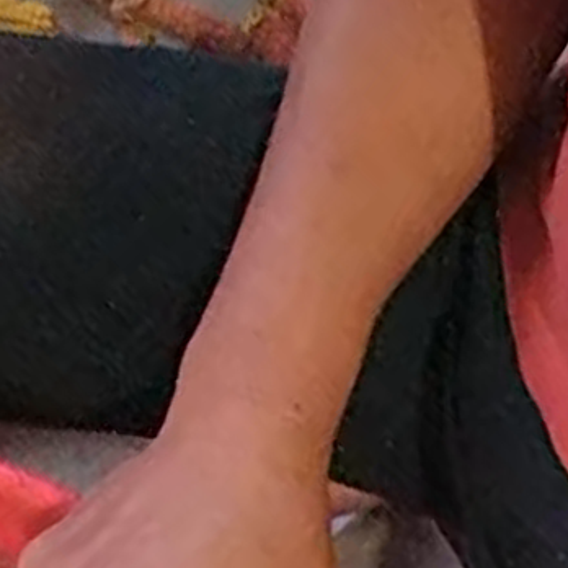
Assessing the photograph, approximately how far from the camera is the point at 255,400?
13.74 inches

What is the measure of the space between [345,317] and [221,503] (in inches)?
2.72

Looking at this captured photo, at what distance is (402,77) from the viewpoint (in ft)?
1.18

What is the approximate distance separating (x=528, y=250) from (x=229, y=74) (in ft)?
1.93

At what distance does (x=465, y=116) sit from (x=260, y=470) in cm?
13.2

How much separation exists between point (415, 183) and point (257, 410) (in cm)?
8.9

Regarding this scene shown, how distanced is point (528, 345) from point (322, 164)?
0.298 feet

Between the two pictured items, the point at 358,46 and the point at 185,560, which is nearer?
the point at 185,560

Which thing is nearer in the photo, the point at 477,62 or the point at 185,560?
the point at 185,560

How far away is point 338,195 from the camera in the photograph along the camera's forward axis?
0.36m

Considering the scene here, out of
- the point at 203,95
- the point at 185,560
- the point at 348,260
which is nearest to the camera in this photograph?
the point at 185,560

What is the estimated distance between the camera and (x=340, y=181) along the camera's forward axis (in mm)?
358

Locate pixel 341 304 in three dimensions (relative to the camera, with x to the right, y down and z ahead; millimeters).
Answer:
(18, 6, 354)

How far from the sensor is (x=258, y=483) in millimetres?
336

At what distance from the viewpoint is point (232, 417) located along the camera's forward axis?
34.9 centimetres

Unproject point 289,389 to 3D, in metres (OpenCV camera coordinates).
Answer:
(0.002, 0.032, 0.348)

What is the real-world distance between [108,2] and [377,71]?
0.63 meters

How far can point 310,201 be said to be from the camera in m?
0.36

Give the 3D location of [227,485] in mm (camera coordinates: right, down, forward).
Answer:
(-16, 59, 335)

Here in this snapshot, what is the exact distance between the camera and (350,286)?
0.36 metres

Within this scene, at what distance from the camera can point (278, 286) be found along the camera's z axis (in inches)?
14.00

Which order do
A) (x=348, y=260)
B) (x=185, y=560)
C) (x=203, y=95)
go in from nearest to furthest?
(x=185, y=560) → (x=348, y=260) → (x=203, y=95)
